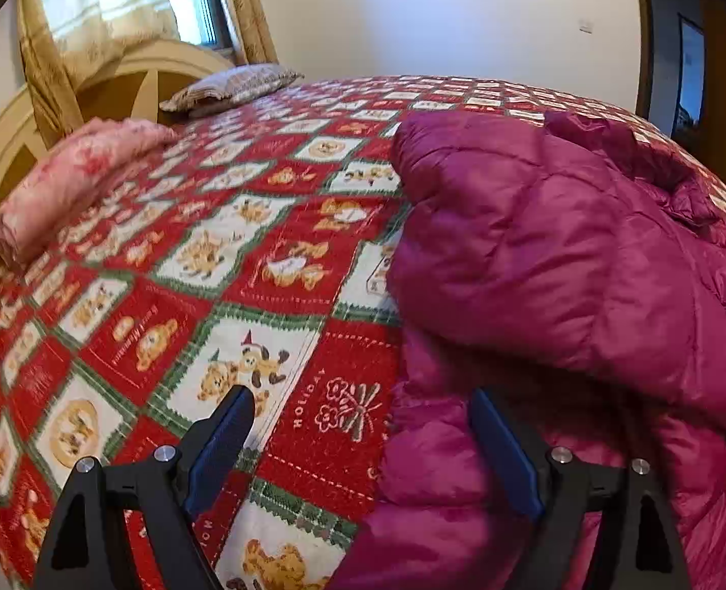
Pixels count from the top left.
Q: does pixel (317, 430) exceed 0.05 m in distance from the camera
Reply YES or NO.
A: YES.
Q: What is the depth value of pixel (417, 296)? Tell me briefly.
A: 0.129 m from the camera.
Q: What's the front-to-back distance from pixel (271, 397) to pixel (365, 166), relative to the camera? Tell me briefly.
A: Looks like 0.197 m.
